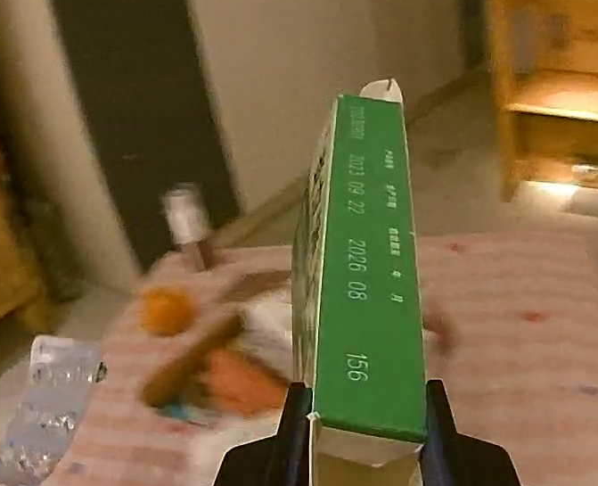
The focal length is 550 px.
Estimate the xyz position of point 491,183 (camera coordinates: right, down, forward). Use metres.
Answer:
(0.567, -0.181, 1.556)

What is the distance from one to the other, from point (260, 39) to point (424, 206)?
662 millimetres

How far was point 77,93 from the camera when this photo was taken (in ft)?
3.601

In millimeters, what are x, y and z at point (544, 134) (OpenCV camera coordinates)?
(676, -311, 1407)

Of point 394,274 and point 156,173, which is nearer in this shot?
point 394,274

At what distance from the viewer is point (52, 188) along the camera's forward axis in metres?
1.386

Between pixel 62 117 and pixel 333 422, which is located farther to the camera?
pixel 62 117

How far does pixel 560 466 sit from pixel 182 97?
1.229 metres

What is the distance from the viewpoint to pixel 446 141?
192.7cm

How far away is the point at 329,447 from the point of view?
103 millimetres

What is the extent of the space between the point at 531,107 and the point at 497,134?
2.095 ft

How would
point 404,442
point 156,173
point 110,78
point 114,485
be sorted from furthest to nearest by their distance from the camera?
point 156,173 > point 110,78 > point 114,485 > point 404,442

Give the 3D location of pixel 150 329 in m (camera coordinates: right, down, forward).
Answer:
(-0.142, 0.080, 0.504)

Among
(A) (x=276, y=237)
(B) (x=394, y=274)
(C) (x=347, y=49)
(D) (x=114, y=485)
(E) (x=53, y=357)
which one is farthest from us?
(C) (x=347, y=49)

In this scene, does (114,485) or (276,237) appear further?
(276,237)

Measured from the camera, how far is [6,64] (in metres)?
1.244

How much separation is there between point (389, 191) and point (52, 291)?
1515mm

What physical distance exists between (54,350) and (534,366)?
1.010ft

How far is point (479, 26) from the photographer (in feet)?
8.247

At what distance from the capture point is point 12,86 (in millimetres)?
1269

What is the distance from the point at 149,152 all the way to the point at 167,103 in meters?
0.124

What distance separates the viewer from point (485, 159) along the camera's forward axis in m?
1.720

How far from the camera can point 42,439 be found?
8.10 inches
